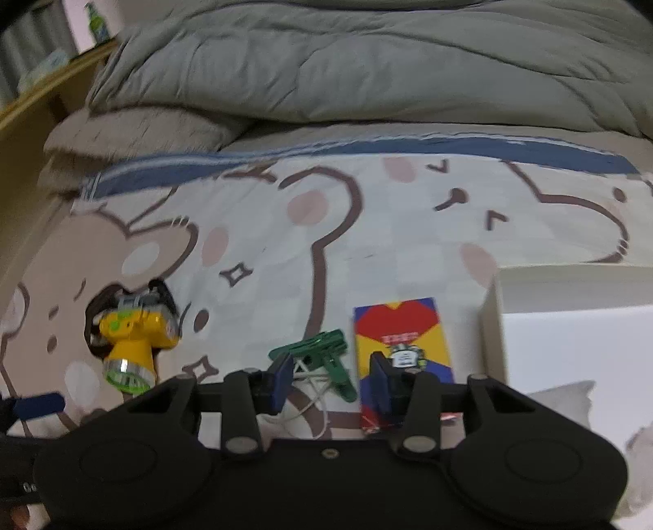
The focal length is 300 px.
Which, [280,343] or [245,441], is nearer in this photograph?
[245,441]

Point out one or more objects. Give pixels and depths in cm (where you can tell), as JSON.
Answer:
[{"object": "wooden shelf", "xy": [33, 102]}, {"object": "white open box", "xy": [571, 318], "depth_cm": 18.2}, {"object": "green clip", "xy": [327, 359], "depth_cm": 19.4}, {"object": "grey duvet", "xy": [367, 61], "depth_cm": 39.0}]

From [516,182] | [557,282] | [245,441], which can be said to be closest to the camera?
[245,441]

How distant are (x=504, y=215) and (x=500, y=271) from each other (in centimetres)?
11.4

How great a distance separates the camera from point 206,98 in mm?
402

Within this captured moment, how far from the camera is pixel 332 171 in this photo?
1.001 feet

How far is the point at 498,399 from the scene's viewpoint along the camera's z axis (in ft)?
0.243

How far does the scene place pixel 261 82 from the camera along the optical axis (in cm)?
39.4

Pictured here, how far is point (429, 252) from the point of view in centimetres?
24.4

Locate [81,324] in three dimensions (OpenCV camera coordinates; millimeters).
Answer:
(-298, 50, 266)

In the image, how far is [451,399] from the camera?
8.3cm

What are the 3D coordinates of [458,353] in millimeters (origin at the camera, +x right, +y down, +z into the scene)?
(86, 49, 193)

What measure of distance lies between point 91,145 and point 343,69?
0.460 m

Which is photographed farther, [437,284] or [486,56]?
[486,56]

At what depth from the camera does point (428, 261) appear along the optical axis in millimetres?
240

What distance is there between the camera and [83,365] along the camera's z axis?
234mm

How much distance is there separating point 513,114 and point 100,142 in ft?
2.303

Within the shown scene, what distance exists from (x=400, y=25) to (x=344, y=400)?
0.587 metres
